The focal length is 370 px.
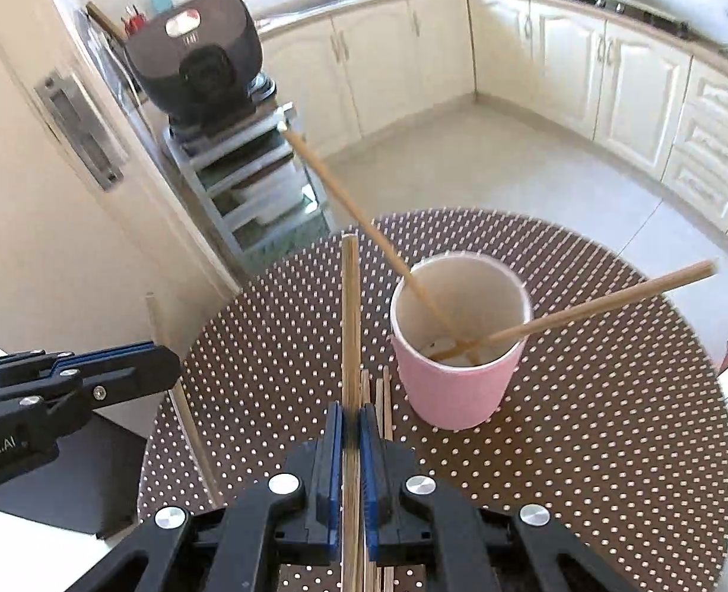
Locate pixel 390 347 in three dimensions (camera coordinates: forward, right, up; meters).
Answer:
(0.309, 0.023, -0.044)

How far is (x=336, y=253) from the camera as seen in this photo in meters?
0.379

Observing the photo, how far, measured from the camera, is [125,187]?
0.931ft

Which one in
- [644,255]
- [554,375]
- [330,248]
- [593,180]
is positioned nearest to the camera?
[554,375]

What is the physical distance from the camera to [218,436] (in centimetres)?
28.5

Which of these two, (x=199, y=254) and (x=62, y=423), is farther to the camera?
(x=199, y=254)

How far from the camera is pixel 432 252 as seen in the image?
358mm

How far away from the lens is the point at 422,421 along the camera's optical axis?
267 mm

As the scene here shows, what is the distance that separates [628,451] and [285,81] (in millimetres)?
1542

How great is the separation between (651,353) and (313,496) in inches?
12.82

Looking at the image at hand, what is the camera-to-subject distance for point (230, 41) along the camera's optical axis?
559 millimetres

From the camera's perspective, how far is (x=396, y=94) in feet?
5.309

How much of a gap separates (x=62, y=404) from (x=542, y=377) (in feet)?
1.009

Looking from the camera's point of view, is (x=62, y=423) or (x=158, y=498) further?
(x=158, y=498)

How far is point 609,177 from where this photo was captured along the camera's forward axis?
135.0 centimetres

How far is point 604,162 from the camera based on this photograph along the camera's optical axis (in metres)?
1.407

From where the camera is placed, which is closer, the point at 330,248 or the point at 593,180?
the point at 330,248

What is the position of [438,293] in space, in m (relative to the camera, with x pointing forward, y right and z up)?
(0.215, 0.044, 0.002)

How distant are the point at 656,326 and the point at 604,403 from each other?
0.102 m

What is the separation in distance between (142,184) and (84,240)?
8.0 cm

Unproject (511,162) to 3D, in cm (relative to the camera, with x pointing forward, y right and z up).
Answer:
(149.0, 67.3, 61.2)

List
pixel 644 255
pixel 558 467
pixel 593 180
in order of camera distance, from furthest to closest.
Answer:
pixel 593 180 > pixel 644 255 > pixel 558 467

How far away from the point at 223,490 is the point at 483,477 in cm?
20.6
